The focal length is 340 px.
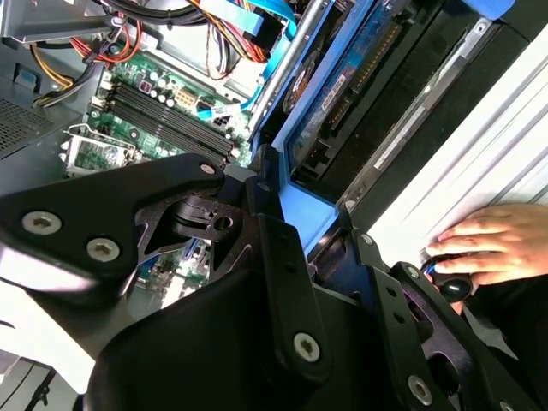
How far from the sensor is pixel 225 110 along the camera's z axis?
0.302 meters

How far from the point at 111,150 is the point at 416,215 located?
0.372 metres

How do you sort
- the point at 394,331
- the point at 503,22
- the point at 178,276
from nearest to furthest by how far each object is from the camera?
the point at 394,331 → the point at 503,22 → the point at 178,276

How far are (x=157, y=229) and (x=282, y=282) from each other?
45 mm

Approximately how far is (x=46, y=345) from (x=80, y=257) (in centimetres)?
1.9

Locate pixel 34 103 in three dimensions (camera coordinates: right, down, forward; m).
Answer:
(-0.239, -0.101, 0.337)

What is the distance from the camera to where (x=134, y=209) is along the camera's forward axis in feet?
0.262

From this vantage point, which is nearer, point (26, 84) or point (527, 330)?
point (26, 84)

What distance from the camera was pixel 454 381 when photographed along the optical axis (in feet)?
0.305

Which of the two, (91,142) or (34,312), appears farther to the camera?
(91,142)

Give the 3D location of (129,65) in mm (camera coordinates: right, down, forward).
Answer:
(-141, -137, 332)

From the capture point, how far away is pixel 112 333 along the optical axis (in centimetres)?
6.5

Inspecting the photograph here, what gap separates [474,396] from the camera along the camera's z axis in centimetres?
8.4

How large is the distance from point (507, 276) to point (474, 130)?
0.589 feet

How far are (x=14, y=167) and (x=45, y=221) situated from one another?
0.922ft

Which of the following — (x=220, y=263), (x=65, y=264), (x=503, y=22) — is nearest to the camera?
(x=65, y=264)

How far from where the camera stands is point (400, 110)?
132 millimetres

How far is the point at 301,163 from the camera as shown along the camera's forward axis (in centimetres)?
14.2

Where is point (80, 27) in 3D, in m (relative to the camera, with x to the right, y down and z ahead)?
(-0.146, -0.134, 0.254)

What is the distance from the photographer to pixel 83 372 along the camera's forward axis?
63mm

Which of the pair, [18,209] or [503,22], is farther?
[503,22]

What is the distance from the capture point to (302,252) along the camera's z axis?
0.299 feet

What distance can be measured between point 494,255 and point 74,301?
441mm
